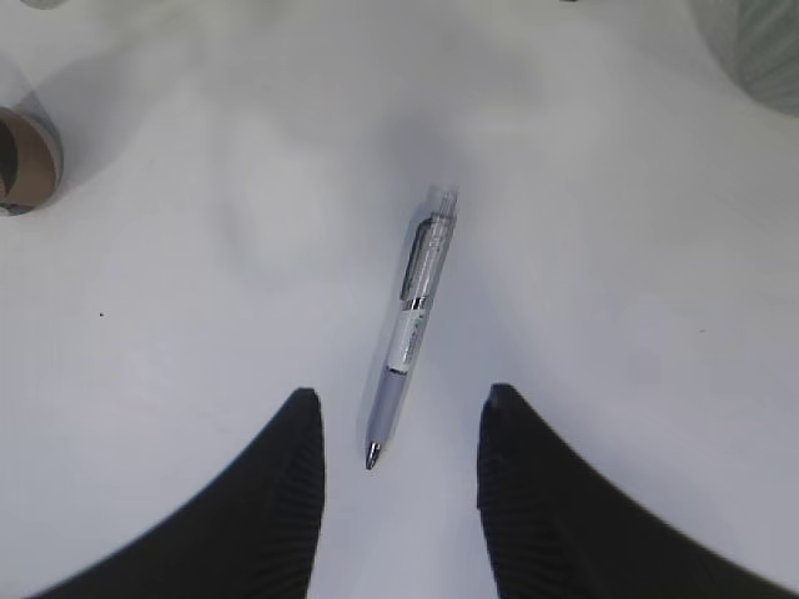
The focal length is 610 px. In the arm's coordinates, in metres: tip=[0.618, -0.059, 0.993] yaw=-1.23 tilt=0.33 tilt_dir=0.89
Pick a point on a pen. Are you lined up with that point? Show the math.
Pen: at (433, 233)
Where the gripper would land: (457, 269)
Offset right in the picture ~ -0.012 m
Offset up in the picture ~ 0.019 m
Picture right, in the arm's axes = (cos(yaw), sin(yaw)) = (cos(-1.23), sin(-1.23)) = (0.334, -0.942)
Picture up, in the arm's axes = (-sin(yaw), cos(yaw)) = (0.942, 0.334)
Move = offset right * picture right + offset up * picture up = -0.012 * (0.334, -0.942) + 0.019 * (0.942, 0.334) = (0.014, 0.018) m
Target = tip + move = (0.618, -0.059) + (0.014, 0.018) = (0.632, -0.041) m
Distance to move = sqrt(0.014**2 + 0.018**2) = 0.023 m
Lined up (within 0.02 m)? 0.023 >= 0.02, so no
